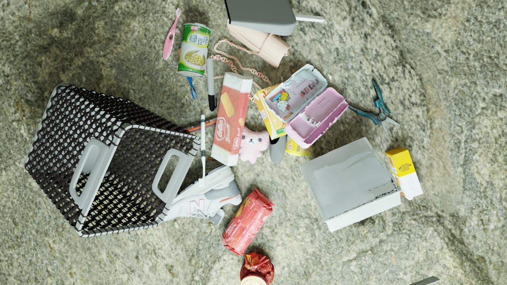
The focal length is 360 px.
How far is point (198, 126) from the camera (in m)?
0.939
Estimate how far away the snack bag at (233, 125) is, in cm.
89.5
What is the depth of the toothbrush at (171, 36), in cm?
92.7
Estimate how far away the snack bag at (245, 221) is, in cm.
93.9
